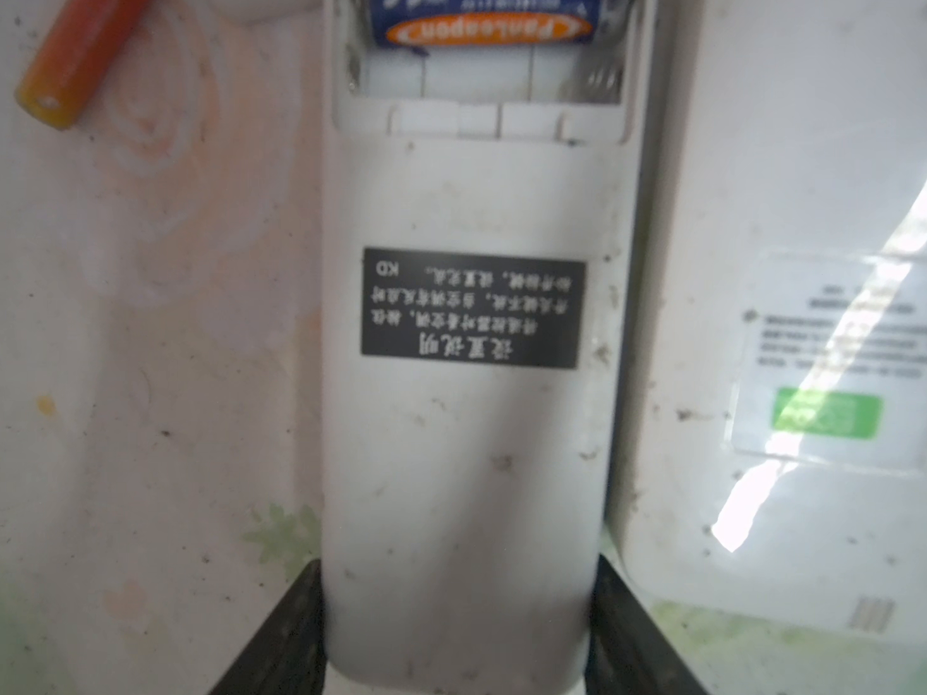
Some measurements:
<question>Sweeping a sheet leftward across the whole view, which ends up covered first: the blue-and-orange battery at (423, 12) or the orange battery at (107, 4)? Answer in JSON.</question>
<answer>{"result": "the blue-and-orange battery"}</answer>
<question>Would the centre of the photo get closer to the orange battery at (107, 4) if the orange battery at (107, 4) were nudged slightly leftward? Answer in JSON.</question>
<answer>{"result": "no"}</answer>
